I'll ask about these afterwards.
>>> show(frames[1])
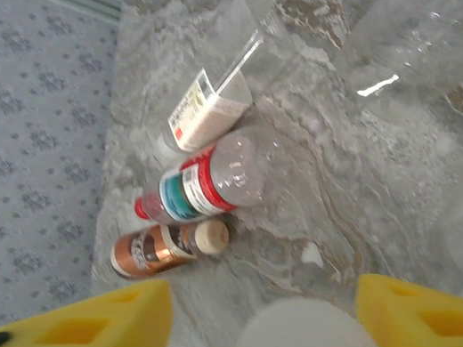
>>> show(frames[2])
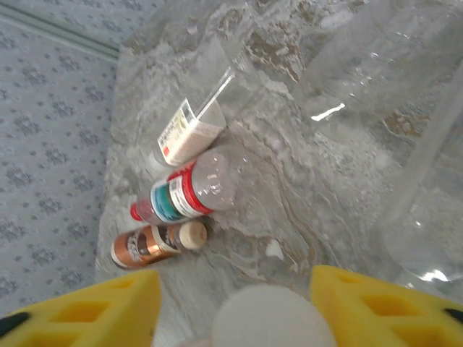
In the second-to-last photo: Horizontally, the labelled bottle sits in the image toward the left.
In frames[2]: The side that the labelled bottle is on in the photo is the left.
